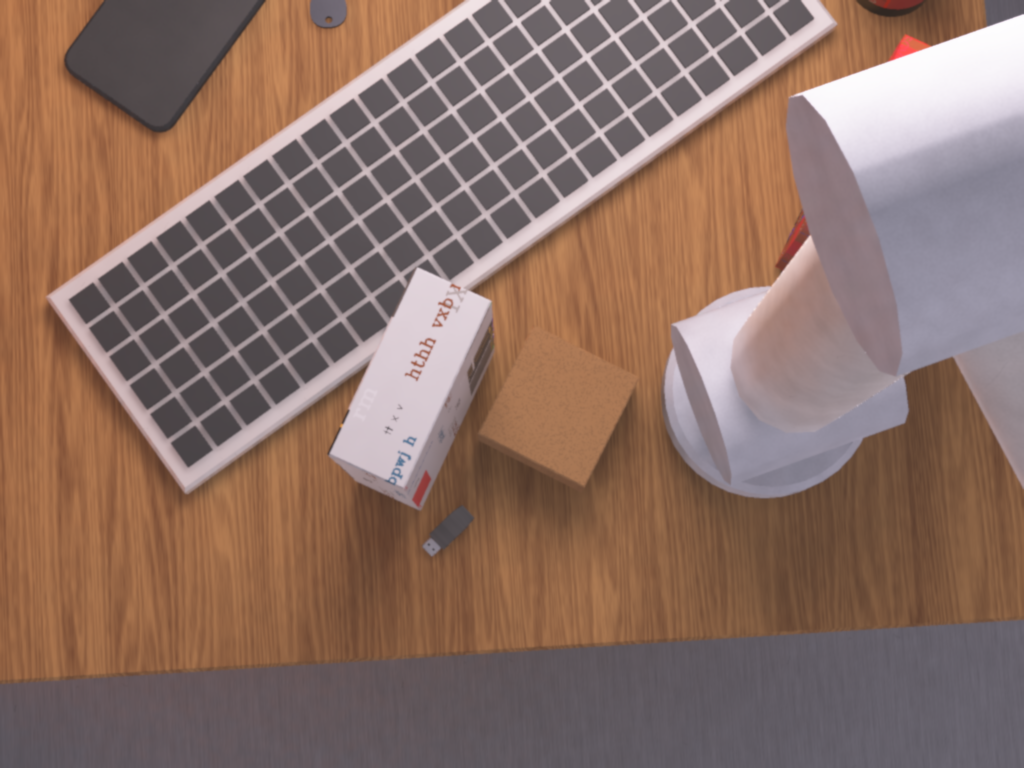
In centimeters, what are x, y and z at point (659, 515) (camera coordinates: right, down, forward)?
(7.9, 7.0, 112.1)

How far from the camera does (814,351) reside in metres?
0.776

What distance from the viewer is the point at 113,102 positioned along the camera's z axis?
3.741 feet

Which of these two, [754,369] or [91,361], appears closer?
[754,369]

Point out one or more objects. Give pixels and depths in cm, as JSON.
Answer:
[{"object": "plug", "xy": [448, 530], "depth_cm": 111.5}]

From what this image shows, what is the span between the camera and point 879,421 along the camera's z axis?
1004 mm

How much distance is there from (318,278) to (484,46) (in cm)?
15.6

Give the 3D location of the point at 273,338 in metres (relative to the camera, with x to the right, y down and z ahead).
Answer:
(-0.127, -0.024, 1.115)

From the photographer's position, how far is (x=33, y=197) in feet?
3.744

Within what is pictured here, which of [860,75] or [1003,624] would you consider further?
[1003,624]

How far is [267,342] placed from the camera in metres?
1.115

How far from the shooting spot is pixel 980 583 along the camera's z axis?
1.117 meters

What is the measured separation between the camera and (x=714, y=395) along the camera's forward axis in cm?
98.3

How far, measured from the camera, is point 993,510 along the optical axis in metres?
1.122

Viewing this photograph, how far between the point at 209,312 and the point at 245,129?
0.105m

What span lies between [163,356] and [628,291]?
252mm

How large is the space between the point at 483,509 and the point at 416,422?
18.2 centimetres

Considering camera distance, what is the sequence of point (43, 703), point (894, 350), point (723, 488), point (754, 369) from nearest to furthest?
point (894, 350)
point (754, 369)
point (723, 488)
point (43, 703)
